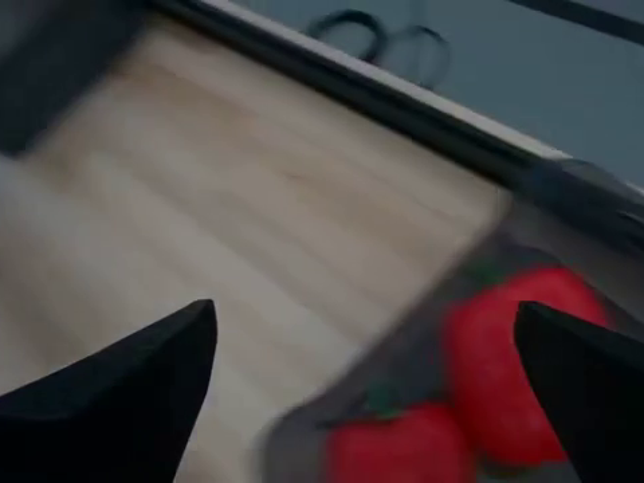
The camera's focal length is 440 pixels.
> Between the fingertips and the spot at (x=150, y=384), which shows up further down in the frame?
the spot at (x=150, y=384)
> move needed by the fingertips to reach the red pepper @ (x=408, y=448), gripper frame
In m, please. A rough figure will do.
right 0.02, down 0.08 and forward 0.04
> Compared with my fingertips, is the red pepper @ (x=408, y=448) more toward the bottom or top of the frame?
bottom
